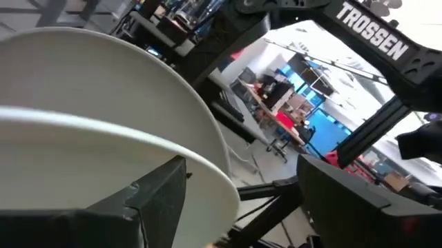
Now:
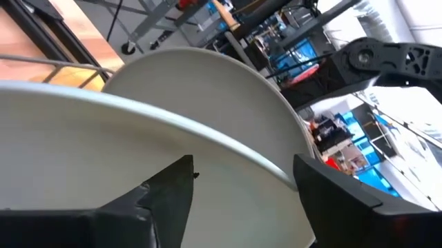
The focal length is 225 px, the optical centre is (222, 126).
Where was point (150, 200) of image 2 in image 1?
on the gripper
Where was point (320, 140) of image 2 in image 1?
[266, 97]
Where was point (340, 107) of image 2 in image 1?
[276, 62]
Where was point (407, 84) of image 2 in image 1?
[297, 19]
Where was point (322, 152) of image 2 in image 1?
[270, 108]
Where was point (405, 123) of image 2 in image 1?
[332, 62]
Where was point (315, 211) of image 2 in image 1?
on the gripper
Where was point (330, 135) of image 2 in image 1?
[274, 90]
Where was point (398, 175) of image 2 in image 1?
[339, 108]
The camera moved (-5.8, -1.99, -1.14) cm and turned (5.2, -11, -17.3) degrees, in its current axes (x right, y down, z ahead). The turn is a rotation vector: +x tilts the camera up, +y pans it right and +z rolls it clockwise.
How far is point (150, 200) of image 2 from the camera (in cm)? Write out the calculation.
Same point in image 1: it moves with the camera, so can't triangulate
Depth ≈ 6.3 cm
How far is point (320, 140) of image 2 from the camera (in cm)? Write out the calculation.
Same point in image 1: (266, 97)
Lens distortion: small
Corrected for the turn = (266, 97) rotated by (-5.2, 11, 17.3) degrees = (316, 138)
Parallax in x = 316 − 320 = -4 px, too small to triangulate
Depth ≈ 329.6 cm
